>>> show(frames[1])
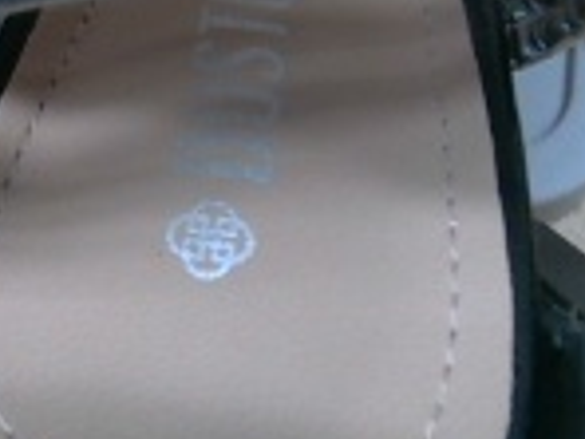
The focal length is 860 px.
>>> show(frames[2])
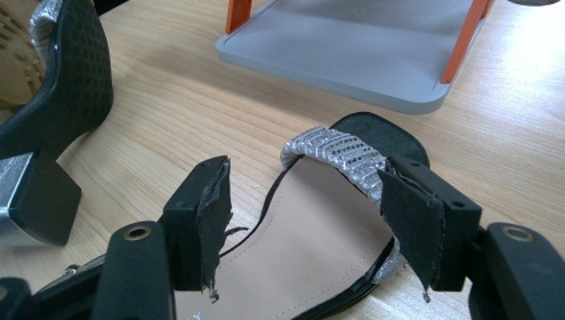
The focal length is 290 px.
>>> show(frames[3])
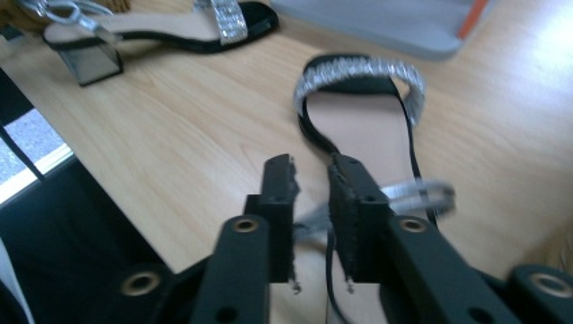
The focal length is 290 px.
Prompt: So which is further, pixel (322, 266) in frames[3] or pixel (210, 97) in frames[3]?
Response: Pixel (210, 97) in frames[3]

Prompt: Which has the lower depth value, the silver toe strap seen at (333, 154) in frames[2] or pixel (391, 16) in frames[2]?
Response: The silver toe strap seen at (333, 154) in frames[2]

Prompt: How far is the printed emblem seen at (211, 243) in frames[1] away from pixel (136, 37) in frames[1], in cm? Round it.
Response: About 2 centimeters

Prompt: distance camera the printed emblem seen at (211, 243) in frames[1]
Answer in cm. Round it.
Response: About 7 centimeters

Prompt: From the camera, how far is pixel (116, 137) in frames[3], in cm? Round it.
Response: About 27 centimeters

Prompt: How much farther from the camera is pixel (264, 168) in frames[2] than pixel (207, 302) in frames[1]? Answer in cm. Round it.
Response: 15 centimeters

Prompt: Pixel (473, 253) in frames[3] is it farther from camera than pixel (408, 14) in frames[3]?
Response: No

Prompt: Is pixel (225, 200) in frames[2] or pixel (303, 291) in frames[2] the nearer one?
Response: Pixel (225, 200) in frames[2]

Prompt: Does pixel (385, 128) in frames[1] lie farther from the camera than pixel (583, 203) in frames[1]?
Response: No

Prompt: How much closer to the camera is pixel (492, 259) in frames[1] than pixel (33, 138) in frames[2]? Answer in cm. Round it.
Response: 15 centimeters

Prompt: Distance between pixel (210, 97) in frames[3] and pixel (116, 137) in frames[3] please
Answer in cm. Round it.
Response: About 9 centimeters

